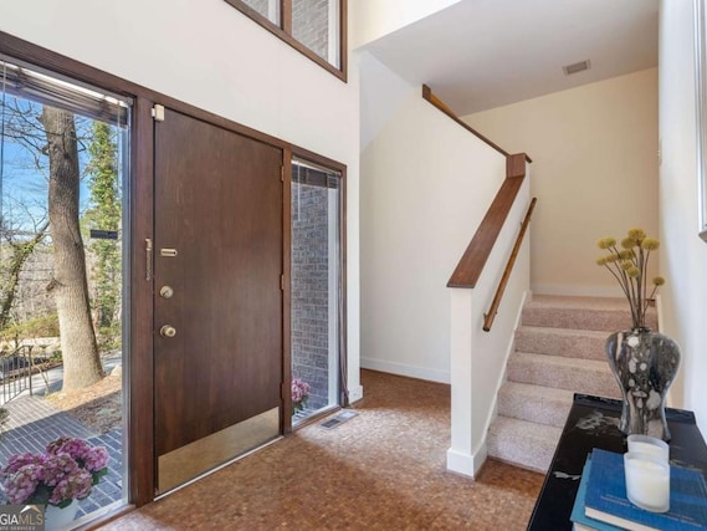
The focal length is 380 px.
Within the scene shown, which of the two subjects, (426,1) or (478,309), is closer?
(478,309)

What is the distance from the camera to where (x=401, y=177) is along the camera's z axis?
13.6 feet

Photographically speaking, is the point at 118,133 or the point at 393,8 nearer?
the point at 118,133

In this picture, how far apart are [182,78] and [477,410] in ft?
8.25

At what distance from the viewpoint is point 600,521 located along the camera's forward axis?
695 millimetres

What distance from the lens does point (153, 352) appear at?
6.52ft

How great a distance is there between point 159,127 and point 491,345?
229 cm

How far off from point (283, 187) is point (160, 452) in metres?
1.75

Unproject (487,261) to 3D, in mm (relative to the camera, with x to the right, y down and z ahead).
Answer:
(817, -23, 2290)

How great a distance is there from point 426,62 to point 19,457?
154 inches

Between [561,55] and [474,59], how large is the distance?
2.47ft

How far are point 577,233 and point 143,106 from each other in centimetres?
391

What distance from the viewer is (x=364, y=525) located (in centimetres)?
176

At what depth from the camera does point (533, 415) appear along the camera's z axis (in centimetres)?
237

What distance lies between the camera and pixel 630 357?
115cm

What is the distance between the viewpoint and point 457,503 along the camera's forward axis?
6.21ft

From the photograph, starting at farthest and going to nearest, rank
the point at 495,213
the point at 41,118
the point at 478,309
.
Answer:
the point at 495,213 → the point at 478,309 → the point at 41,118

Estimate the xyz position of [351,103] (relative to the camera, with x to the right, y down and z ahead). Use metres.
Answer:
(-0.02, -1.41, 3.33)

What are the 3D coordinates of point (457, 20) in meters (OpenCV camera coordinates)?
(0.81, -1.89, 2.92)

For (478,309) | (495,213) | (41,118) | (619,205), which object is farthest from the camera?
(619,205)

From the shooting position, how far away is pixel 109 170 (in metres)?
1.91

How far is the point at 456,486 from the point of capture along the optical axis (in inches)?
79.9

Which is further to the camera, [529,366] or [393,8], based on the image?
[393,8]
